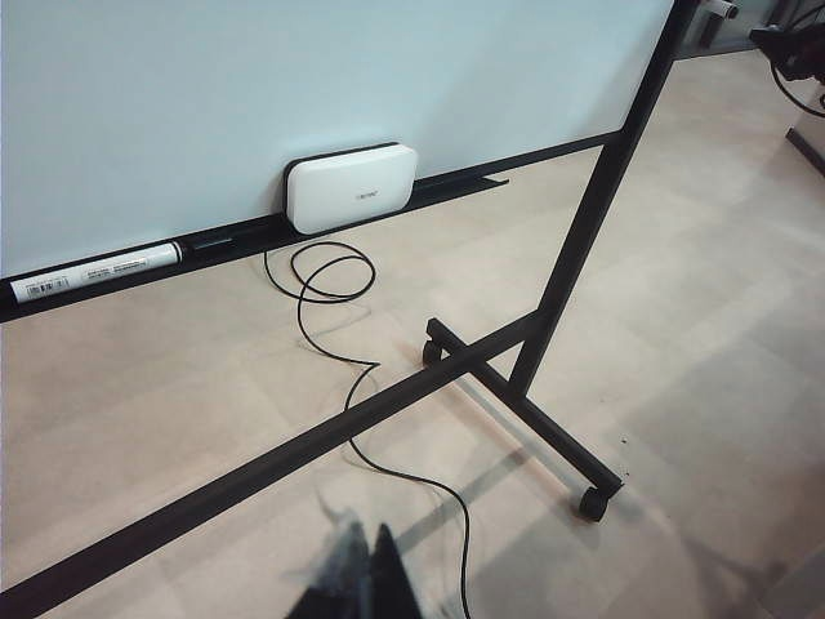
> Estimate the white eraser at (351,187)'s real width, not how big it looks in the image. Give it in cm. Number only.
6.2
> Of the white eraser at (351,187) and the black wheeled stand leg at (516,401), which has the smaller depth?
white eraser
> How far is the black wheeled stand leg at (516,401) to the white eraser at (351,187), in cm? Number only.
79.5
